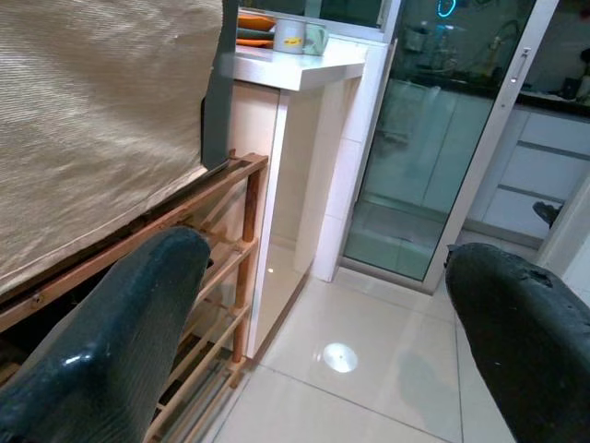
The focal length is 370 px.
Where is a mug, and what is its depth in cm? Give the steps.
Position in the image: (316, 32)
Opposite edges: (305, 38), (327, 41)
Size in the image = √((327 - 305)² + (41 - 38)²) = 22 px
Real size ≈ 6.0 cm
Distance from the camera = focal length · real size / size in the image = 370 · 6.0 / 22 = 100.9 cm
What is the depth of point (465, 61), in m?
1.057
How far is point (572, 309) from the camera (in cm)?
6.5
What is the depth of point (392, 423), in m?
0.908
